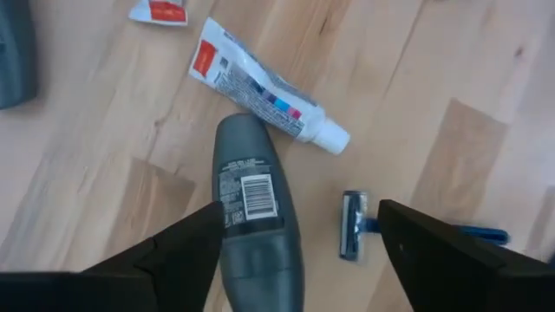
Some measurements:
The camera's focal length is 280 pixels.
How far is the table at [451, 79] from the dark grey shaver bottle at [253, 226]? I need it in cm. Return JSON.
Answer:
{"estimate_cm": 15.8}
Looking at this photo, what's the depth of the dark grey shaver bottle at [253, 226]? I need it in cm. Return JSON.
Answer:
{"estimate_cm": 13.3}
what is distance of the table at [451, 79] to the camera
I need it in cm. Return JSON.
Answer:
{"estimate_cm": 18.2}
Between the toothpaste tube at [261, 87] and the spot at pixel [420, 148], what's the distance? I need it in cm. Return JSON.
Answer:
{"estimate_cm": 10.9}
